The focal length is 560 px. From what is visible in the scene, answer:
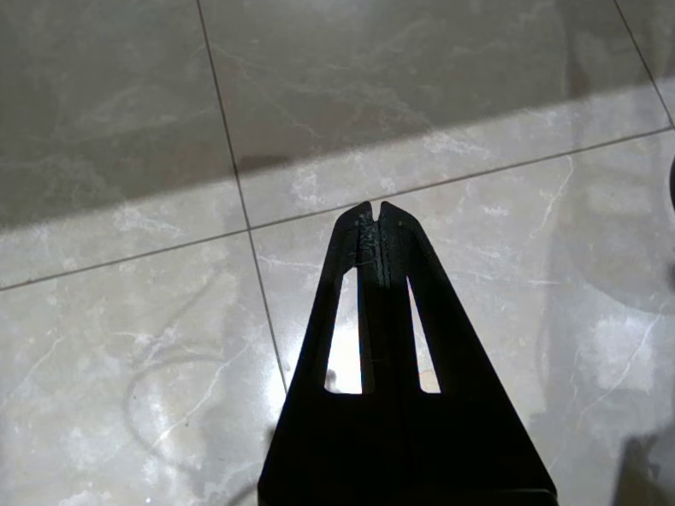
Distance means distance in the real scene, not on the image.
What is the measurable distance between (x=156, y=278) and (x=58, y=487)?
264 millimetres

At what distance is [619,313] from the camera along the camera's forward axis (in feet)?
2.31

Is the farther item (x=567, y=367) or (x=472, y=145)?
(x=472, y=145)

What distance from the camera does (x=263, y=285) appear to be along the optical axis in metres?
0.71

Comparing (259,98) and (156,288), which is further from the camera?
(259,98)

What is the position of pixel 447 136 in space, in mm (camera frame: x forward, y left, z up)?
(774, -150, 161)

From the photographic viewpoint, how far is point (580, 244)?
0.73 metres

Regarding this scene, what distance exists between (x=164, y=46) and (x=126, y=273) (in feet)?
1.12

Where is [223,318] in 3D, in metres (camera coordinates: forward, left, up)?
(0.694, 0.143, -0.081)

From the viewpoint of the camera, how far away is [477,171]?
76.0cm

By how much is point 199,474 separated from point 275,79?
0.53 m

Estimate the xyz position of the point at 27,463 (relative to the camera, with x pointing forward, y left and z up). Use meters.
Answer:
(0.640, 0.361, -0.245)

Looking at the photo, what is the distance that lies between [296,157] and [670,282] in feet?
1.67

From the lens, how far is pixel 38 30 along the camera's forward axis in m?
0.81

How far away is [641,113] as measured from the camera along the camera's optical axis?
789 millimetres

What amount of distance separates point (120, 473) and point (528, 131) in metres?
0.68

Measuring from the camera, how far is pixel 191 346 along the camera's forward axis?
2.237 feet

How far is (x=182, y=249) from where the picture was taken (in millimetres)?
718

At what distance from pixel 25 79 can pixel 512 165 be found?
2.276 feet

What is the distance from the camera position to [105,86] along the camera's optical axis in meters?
0.79

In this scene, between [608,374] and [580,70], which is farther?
[580,70]
